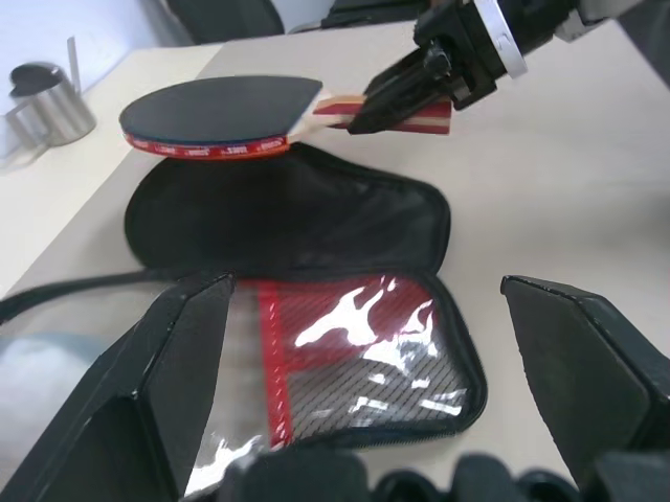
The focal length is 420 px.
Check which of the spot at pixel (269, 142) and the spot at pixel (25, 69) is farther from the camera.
The more distant is the spot at pixel (25, 69).
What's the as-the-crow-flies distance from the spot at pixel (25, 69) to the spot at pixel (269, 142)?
Close to 56.3 cm.
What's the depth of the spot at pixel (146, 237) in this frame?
Depth: 36.1 cm.
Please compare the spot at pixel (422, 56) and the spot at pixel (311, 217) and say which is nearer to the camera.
Should be the spot at pixel (422, 56).
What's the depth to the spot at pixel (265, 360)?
24.5 cm.
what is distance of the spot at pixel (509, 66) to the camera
I'd say 23.4 cm.
